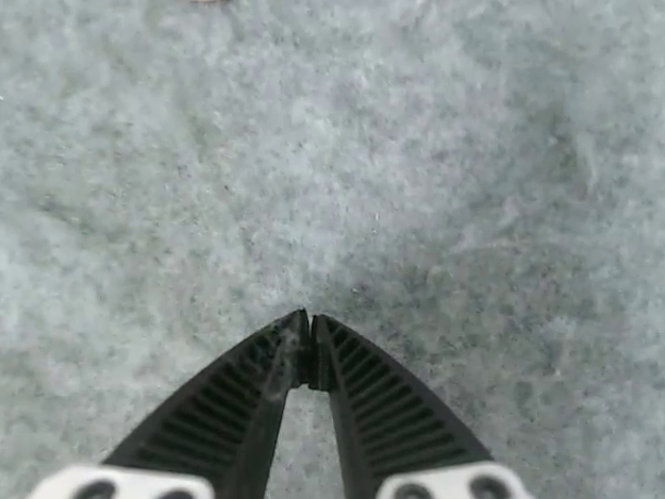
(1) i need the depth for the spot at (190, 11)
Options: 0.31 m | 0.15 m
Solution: 0.15 m
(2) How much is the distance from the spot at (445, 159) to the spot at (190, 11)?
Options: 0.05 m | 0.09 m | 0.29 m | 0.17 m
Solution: 0.09 m
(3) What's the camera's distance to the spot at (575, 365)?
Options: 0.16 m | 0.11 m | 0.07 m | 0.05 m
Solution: 0.16 m
